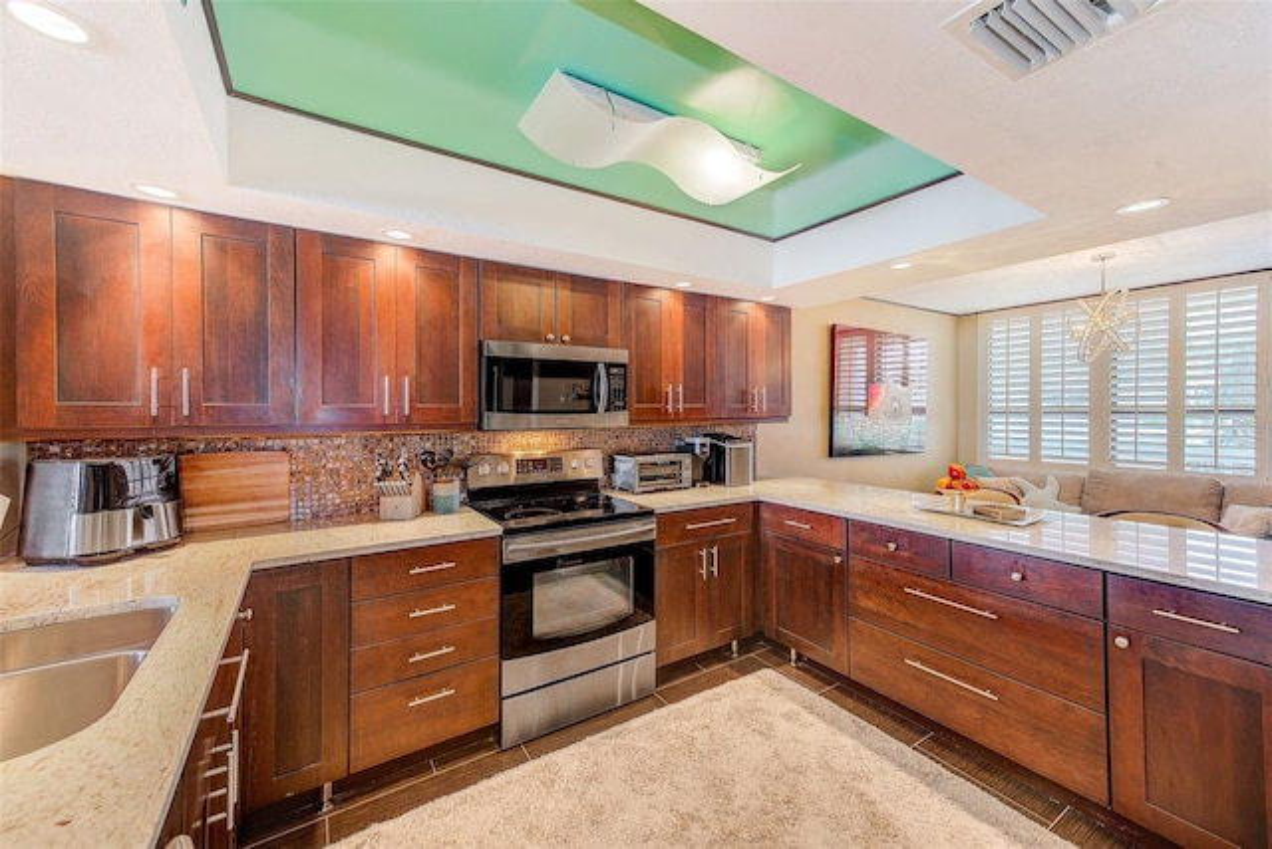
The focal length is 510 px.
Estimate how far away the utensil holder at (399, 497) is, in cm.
231.4
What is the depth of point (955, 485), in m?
2.467
